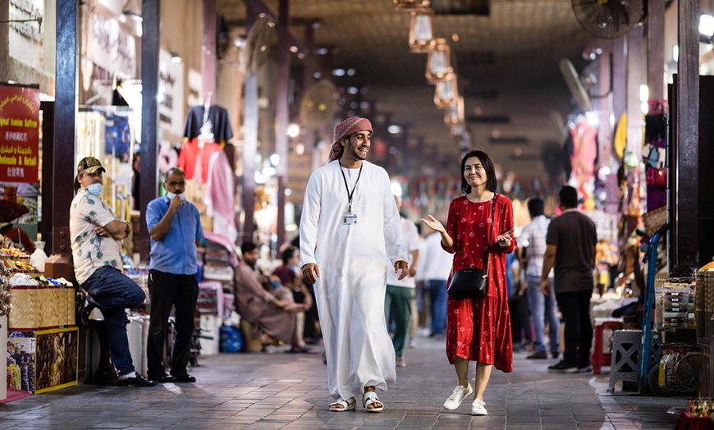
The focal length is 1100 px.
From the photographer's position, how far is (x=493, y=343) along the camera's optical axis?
684cm

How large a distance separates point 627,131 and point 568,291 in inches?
164

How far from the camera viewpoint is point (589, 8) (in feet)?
38.7

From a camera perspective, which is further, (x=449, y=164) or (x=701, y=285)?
(x=449, y=164)

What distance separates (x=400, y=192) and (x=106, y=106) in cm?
1989

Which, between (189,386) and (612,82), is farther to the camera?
(612,82)

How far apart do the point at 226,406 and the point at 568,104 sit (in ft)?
99.1

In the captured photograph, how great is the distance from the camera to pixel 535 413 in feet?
22.5

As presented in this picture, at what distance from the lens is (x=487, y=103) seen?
35.7 m

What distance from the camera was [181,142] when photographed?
50.7 ft

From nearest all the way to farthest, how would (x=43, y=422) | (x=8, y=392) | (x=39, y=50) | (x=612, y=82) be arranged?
1. (x=43, y=422)
2. (x=8, y=392)
3. (x=39, y=50)
4. (x=612, y=82)

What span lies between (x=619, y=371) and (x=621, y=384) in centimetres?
70

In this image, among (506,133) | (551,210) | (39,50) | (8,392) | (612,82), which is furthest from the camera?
(506,133)

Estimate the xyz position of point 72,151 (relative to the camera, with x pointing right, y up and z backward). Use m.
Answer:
(-2.33, 0.52, -8.98)

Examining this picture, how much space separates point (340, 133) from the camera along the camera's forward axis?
22.9 ft

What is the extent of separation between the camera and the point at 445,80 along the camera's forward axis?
58.2ft

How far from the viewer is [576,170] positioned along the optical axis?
19.2 m

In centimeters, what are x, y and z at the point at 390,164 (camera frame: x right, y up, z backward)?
(124, 188, -4091)

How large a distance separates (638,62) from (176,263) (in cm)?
821

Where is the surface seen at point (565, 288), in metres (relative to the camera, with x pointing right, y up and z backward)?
(1.97, -0.70, -10.41)

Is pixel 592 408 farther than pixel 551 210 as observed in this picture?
No

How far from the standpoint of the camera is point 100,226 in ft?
26.9

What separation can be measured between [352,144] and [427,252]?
11.2m
